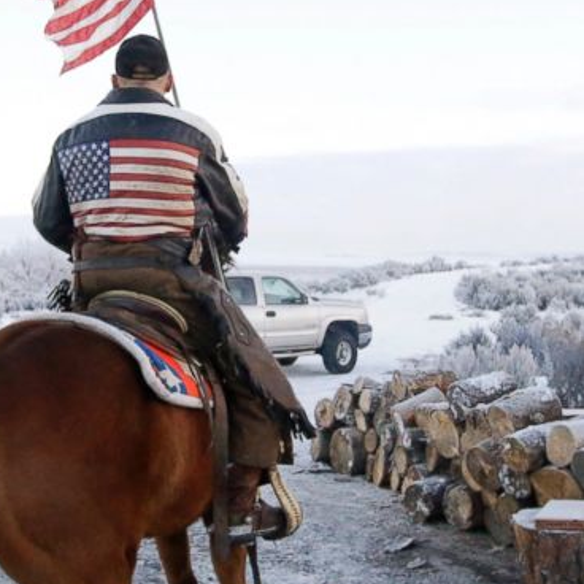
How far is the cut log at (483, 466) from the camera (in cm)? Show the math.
Edge pixels: (488, 438), (488, 494)
Physical span ≈ 39.7 cm
Span in pixels = 494 − 438 = 56 px
Focal length ≈ 930 px
Distance = focal length × physical span / span in pixels = 930 × 39.7 / 56 = 659.3 cm
